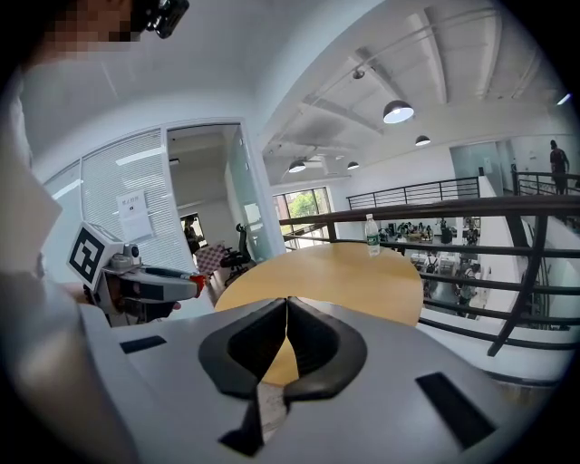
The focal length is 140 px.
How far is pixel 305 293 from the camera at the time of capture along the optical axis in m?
0.549

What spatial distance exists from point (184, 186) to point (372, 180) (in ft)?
23.641

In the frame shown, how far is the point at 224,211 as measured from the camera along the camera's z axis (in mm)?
3657

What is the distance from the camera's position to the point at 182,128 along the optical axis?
1072mm

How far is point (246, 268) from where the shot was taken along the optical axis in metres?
2.771

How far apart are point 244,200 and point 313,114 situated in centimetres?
316.4

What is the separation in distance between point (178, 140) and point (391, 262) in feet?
13.029

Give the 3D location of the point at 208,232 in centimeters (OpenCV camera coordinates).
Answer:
(-223.7, 14.3, 343.7)

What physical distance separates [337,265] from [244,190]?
5.695 ft

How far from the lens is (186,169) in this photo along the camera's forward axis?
2.904 m

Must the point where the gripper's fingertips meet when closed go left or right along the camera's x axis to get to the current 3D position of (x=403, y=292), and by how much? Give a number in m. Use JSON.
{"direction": "right", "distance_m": 0.401}

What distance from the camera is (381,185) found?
5.354m

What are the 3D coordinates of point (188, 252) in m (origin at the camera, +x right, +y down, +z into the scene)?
(-1.005, 0.250, 1.164)

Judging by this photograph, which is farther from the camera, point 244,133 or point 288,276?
point 244,133

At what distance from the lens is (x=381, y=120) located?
3.708 meters

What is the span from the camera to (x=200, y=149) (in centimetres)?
270.6

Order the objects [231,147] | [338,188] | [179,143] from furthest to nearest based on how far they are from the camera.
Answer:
[338,188], [179,143], [231,147]

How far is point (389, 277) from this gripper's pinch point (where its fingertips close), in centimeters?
57.1

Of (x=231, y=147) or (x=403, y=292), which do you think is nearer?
(x=403, y=292)

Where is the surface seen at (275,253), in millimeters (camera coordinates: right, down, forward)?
(-177, 328, 1690)

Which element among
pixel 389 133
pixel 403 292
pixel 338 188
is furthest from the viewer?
pixel 338 188

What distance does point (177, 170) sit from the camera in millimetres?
2748

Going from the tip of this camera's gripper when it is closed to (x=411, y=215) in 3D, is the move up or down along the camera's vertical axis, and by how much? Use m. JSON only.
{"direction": "up", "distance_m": 0.118}

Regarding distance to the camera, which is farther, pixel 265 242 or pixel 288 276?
pixel 265 242

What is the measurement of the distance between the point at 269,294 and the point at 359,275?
0.427m

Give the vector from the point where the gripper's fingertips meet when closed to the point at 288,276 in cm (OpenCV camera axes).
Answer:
(-0.1, 22.7, 63.4)

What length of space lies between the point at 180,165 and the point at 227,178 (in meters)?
1.276
